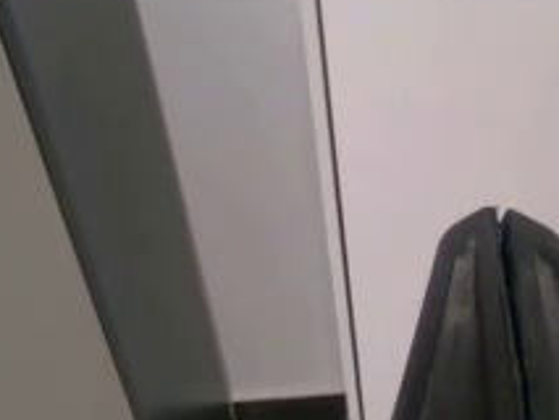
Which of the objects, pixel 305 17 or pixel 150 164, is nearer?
pixel 305 17

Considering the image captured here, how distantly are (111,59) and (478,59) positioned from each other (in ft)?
0.97

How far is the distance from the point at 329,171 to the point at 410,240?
0.08m

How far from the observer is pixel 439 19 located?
49.8 cm

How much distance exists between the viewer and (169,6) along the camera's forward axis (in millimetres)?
782

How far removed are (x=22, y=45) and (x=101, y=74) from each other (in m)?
0.14

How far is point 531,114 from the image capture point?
0.53m

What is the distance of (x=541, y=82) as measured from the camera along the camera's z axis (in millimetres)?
518

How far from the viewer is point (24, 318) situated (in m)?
0.65

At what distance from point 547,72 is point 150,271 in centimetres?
38.1

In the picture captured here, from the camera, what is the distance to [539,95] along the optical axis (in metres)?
0.52

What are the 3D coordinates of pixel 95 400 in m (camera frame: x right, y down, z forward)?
(-0.138, 0.146, 0.696)

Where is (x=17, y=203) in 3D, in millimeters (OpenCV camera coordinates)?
(-161, -3, 587)

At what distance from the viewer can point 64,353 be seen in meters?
0.67

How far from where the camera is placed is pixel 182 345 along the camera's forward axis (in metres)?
0.84

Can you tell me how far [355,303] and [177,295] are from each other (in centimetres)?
25.2

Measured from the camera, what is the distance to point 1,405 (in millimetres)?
705

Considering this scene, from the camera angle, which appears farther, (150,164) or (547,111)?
(150,164)

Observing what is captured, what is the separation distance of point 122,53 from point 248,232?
0.25m

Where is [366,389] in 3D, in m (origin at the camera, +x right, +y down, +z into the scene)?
(0.067, 0.141, 0.679)
